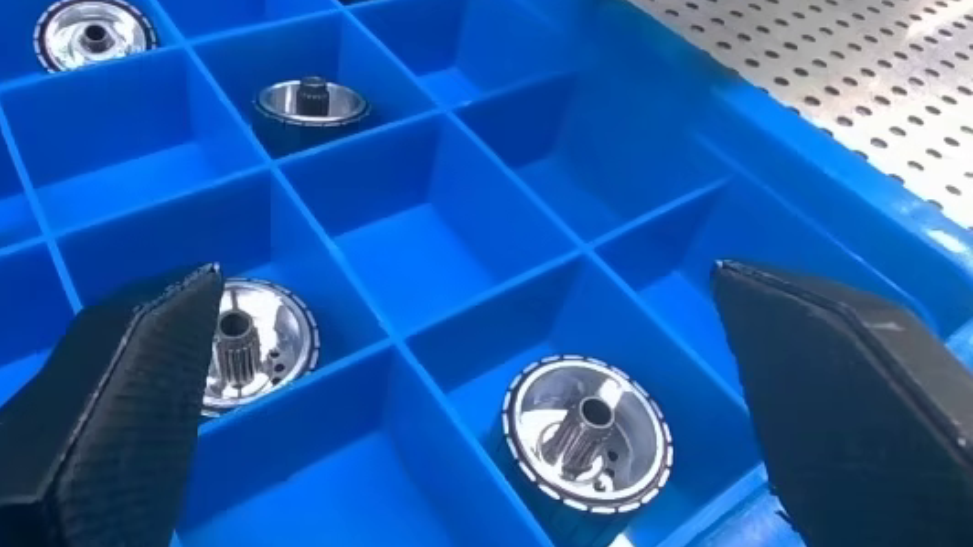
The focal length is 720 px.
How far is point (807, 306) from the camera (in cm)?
8.1
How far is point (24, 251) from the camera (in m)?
0.154
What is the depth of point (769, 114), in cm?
18.7
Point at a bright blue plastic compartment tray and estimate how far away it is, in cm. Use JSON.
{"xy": [370, 520], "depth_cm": 15.6}
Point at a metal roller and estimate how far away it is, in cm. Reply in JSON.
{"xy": [584, 436], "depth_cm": 15.3}
